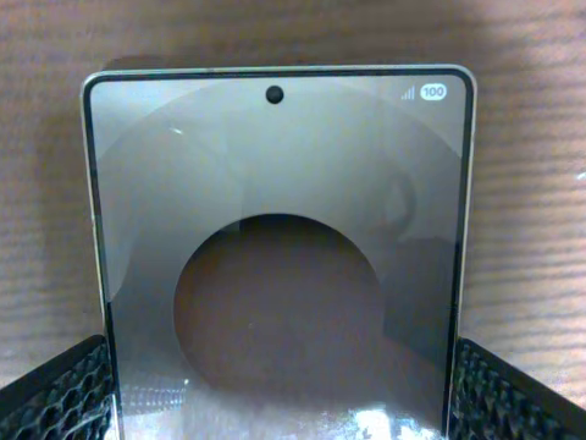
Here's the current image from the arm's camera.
**Question:** Does point (488, 172) fall at a range of less than 20 cm from the camera? Answer yes or no.
**Answer:** Yes

**Question:** Can you tell how far point (210, 295) is from the camera? Roughly is fine.
**Answer:** Around 8 cm

**Question:** 7.3 cm — is point (499, 122) closer than that to the camera? Answer yes or no.
**Answer:** No

**Question:** Compare the depth of point (0, 357) and point (205, 84); which is closer to the camera?
**Answer:** Point (205, 84)

**Question:** Quick one: depth of point (75, 259)? Roughly is fine.
**Answer:** Around 9 cm

**Question:** How far does point (436, 125) lie from the point of view of this shot? Roughly is fine.
**Answer:** Around 8 cm

